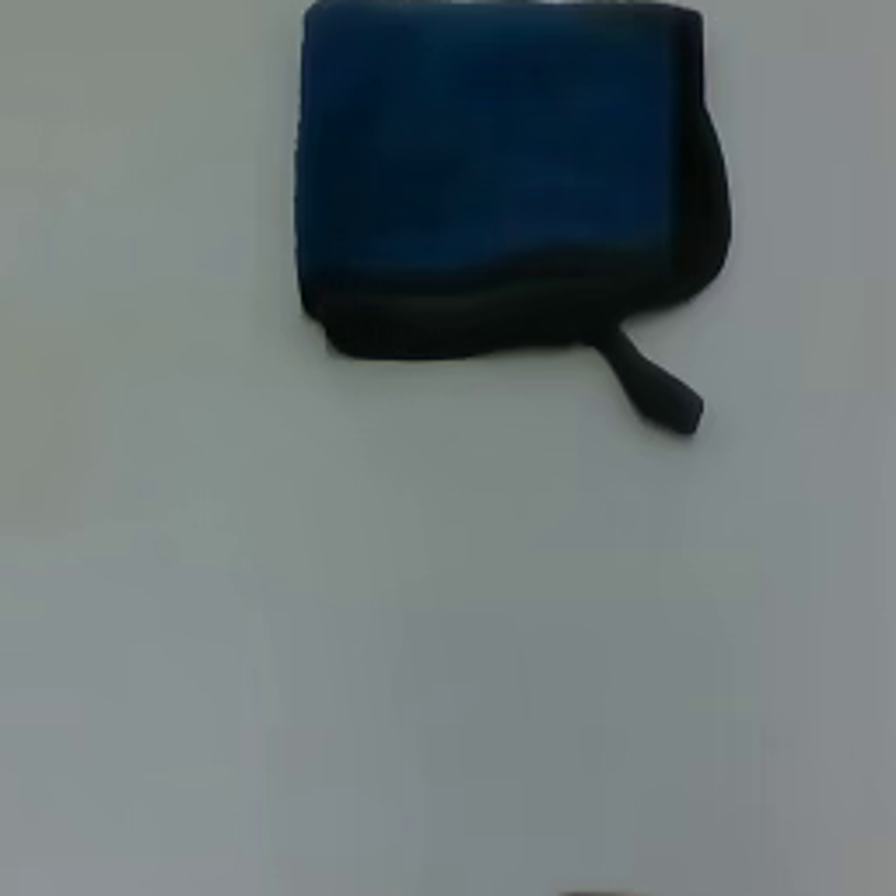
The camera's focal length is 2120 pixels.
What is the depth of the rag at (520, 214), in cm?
57.6
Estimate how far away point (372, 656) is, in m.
0.522
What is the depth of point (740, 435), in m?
0.552
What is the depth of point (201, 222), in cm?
59.1
